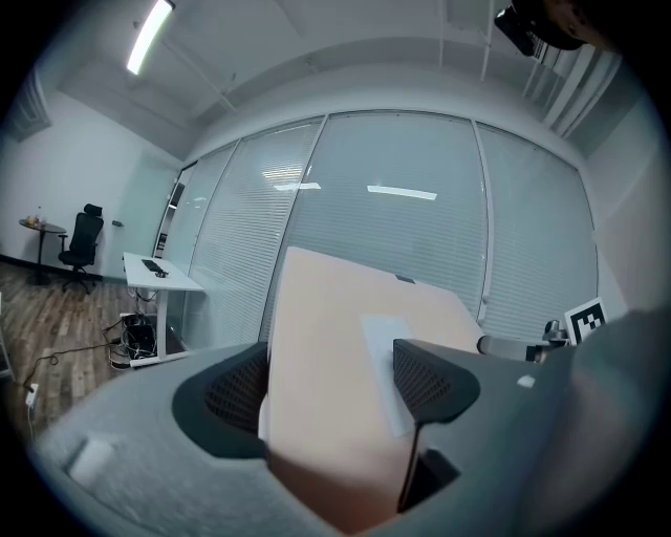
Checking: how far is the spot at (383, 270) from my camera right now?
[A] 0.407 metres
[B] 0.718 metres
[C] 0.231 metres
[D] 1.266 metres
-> [B]
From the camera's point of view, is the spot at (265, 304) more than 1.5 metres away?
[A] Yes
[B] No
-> [B]
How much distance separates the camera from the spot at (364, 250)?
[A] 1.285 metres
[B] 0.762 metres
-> [B]
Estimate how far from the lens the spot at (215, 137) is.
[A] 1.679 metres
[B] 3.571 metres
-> [A]
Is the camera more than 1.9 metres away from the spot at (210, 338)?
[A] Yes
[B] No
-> [B]
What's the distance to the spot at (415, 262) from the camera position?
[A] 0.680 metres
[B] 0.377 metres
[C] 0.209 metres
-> [A]
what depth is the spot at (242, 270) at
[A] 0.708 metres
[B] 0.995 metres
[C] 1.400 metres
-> [B]
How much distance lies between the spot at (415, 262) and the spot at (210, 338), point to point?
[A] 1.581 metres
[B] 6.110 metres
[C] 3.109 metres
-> [A]
